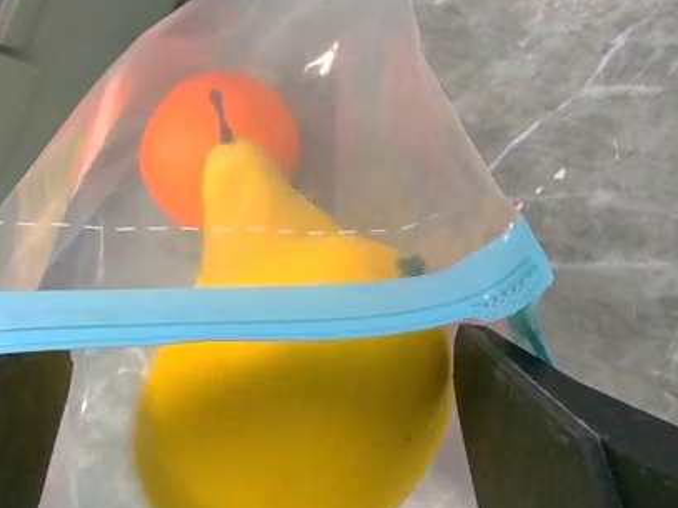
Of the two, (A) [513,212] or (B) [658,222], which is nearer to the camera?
(B) [658,222]

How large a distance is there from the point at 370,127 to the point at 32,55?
171 millimetres

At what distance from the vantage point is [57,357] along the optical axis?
5.37 inches

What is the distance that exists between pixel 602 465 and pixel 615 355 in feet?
0.715

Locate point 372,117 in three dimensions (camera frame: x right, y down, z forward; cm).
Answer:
(1.5, -6.4, 34.1)

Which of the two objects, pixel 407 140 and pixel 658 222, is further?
pixel 407 140

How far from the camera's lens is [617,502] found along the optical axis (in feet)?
0.258

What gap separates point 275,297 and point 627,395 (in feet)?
0.667

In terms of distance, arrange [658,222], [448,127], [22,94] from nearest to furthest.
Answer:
[658,222] → [448,127] → [22,94]

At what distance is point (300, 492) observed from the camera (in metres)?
0.142

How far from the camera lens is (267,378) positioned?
0.137 meters

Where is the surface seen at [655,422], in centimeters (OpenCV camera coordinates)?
(4.0, 2.1, 9.5)

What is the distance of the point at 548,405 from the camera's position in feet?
0.326

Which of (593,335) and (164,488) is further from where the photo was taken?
(593,335)

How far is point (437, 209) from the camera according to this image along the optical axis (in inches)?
12.57

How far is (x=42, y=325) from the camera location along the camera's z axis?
0.116 meters

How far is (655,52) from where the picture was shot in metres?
0.289

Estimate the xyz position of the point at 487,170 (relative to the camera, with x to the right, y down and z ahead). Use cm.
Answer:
(6.3, -3.6, 31.8)

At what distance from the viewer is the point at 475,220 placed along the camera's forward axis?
0.311m

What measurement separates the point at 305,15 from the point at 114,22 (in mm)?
104

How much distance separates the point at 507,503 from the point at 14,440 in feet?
0.263

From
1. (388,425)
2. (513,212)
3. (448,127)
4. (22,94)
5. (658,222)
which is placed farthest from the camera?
(22,94)

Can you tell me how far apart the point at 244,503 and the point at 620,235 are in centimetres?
20.3
